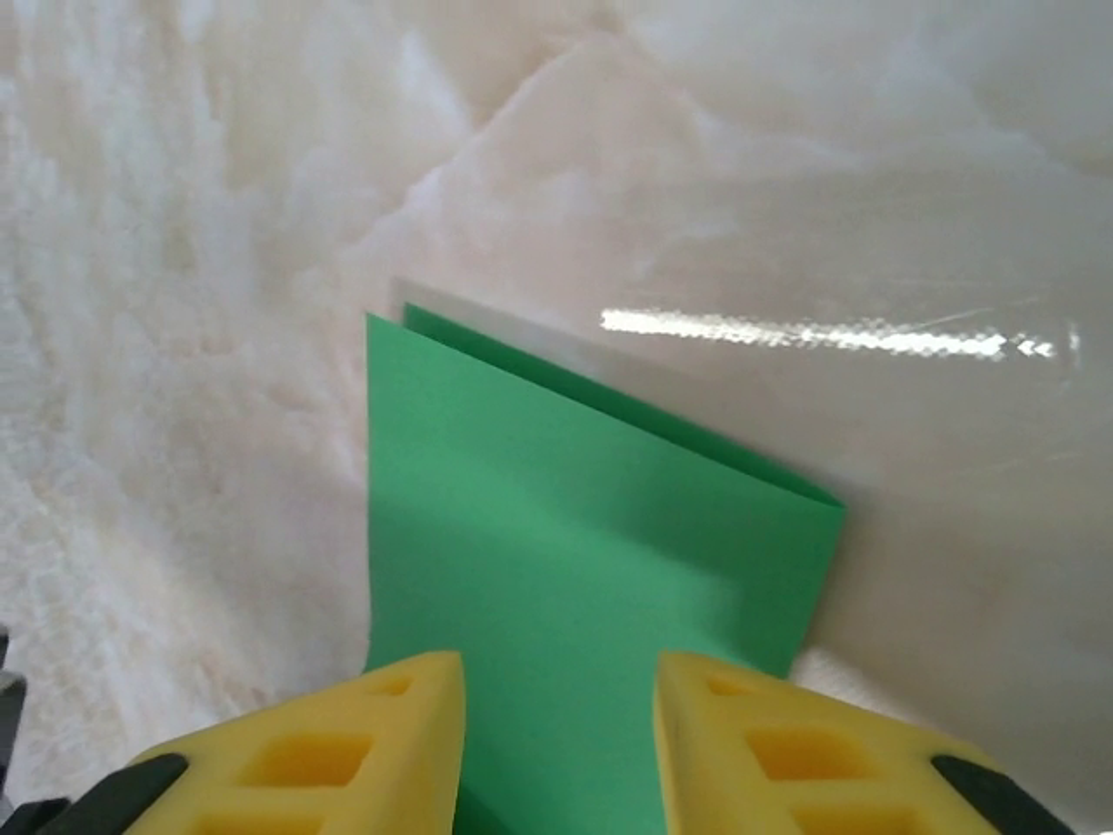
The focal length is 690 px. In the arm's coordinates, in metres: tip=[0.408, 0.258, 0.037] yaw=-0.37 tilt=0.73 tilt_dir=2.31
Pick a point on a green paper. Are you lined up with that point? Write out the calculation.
Green paper: pixel (566, 531)
Spot straight below the gripper: (656, 620)
Offset right in the image ≈ -0.018 m
Offset up in the image ≈ 0.012 m
Image right, in the arm's axes = (cos(yaw), sin(yaw)) = (cos(-0.37), sin(-0.37)) = (0.932, -0.362)
Image up, in the arm's axes = (-sin(yaw), cos(yaw)) = (0.362, 0.932)
Move = offset right * image right + offset up * image up = -0.018 * (0.932, -0.362) + 0.012 * (0.362, 0.932) = (-0.012, 0.018) m
New position = tip + move = (0.408, 0.258) + (-0.012, 0.018) = (0.396, 0.276) m
Distance to move = sqrt((-0.012)^2 + 0.018^2) = 0.022 m
Lined up (within 0.02 m)? 0.022 >= 0.02, so no
